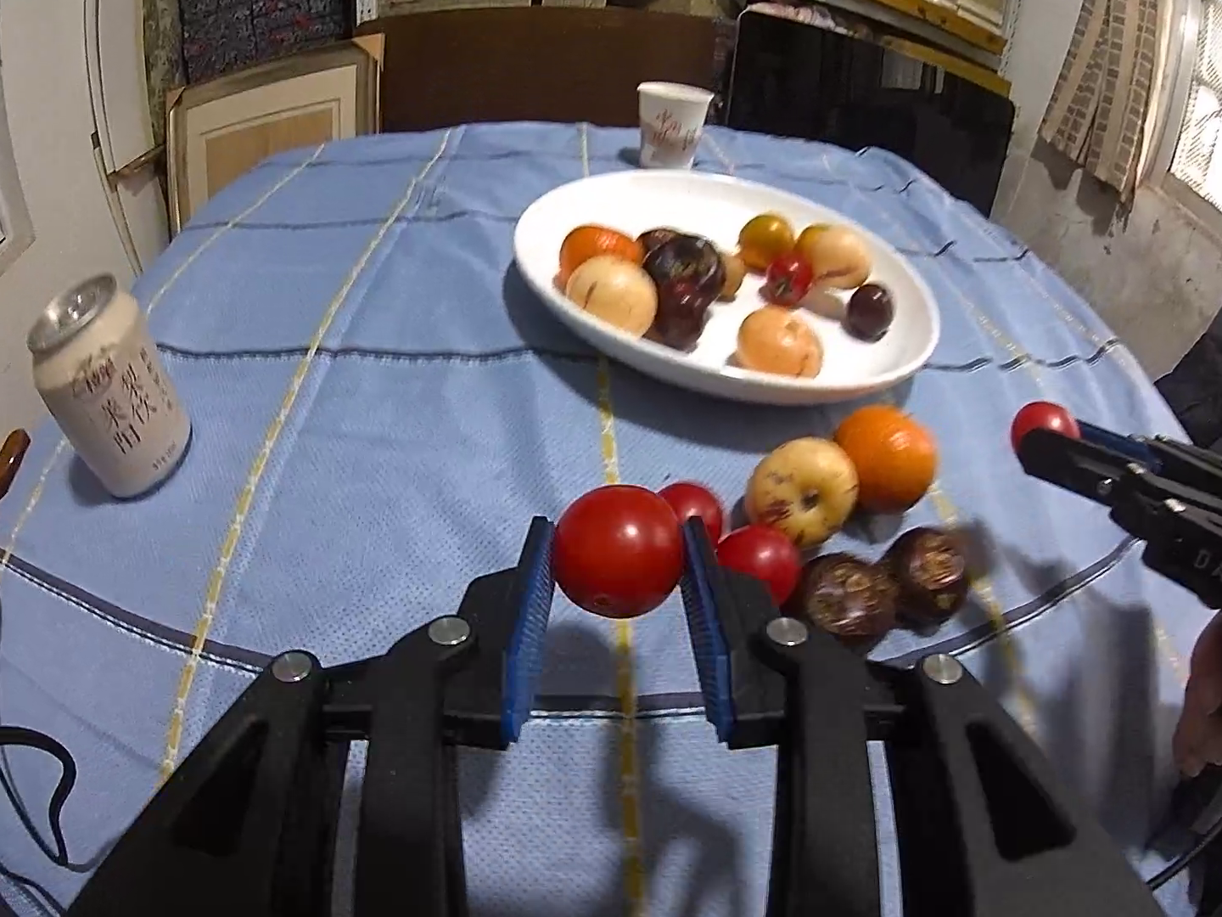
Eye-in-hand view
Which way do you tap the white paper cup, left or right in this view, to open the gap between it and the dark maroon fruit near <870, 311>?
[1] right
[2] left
2
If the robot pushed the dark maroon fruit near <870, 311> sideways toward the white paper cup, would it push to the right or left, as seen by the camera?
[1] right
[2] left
2
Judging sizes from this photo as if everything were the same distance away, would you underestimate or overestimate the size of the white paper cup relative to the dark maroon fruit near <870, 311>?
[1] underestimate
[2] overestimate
1
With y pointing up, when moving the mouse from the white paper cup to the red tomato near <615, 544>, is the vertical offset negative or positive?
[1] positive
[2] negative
2
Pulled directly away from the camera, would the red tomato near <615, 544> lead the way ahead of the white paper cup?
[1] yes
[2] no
2
